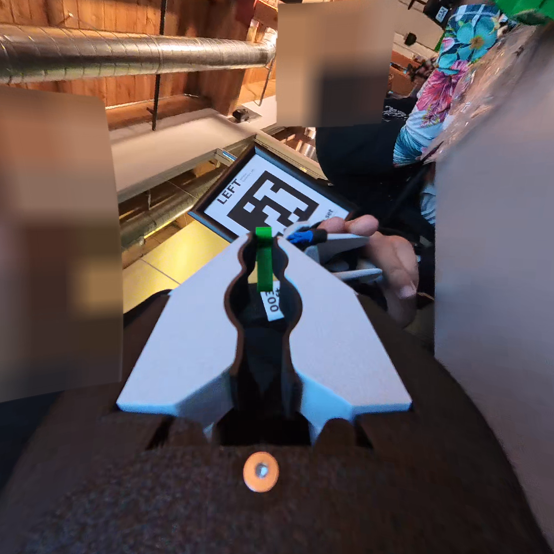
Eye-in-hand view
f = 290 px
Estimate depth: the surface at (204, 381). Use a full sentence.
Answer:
Seen from the camera, the surface at (204, 381) lies at a depth of 6.9 centimetres.
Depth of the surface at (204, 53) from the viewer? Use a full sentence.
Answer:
The depth of the surface at (204, 53) is 263.0 centimetres.
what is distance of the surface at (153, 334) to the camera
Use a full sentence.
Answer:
Seen from the camera, the surface at (153, 334) lies at a depth of 8.0 centimetres.
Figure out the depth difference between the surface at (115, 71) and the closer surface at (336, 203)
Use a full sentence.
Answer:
In this image, the surface at (115, 71) is behind the surface at (336, 203) by roughly 127.9 centimetres.
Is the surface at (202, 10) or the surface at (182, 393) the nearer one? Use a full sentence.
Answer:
Of the surface at (202, 10) and the surface at (182, 393), nearest the camera position is the surface at (182, 393).
